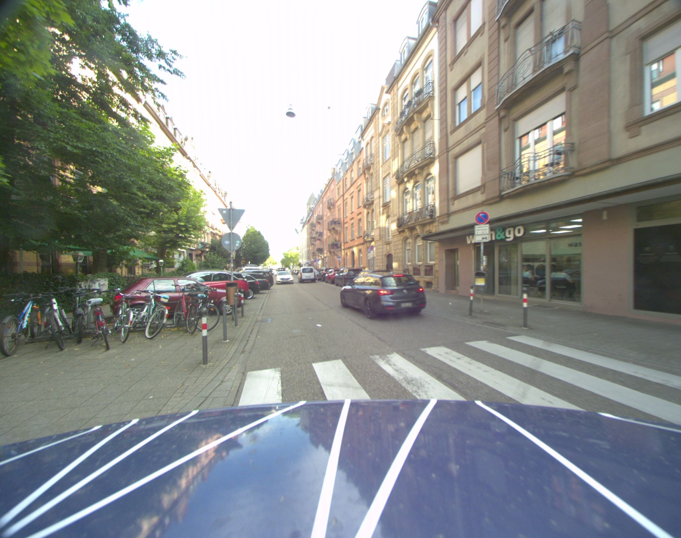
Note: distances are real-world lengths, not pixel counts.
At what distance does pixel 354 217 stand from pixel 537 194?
21.4 metres

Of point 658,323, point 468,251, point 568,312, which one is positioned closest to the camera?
point 658,323

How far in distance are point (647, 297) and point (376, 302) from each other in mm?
6613

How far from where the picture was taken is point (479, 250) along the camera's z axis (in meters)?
11.5

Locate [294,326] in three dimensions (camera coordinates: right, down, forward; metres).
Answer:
(-1.40, 1.78, 7.88)

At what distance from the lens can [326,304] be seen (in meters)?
12.2

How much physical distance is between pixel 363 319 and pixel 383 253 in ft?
48.1

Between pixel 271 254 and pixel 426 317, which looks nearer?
pixel 426 317

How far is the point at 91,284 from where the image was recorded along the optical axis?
1006cm

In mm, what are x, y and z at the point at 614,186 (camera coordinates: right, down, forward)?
(7425, -2229, 6652)

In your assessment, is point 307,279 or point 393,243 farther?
point 307,279

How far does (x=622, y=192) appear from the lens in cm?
649

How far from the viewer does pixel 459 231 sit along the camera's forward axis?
10.8m

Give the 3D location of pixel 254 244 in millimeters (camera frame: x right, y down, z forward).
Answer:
(-21420, -6085, 64543)

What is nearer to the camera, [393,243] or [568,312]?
[568,312]

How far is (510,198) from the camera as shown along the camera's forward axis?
31.0ft

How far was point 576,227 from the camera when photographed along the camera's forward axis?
931 cm

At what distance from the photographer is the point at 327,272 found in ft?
99.7

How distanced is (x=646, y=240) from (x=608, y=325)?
224 cm

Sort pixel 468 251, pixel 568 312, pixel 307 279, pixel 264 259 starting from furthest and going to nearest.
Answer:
pixel 264 259 → pixel 307 279 → pixel 468 251 → pixel 568 312

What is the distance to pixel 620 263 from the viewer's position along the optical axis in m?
6.43

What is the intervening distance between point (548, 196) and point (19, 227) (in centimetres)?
1613

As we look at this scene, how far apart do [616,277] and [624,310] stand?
861 millimetres
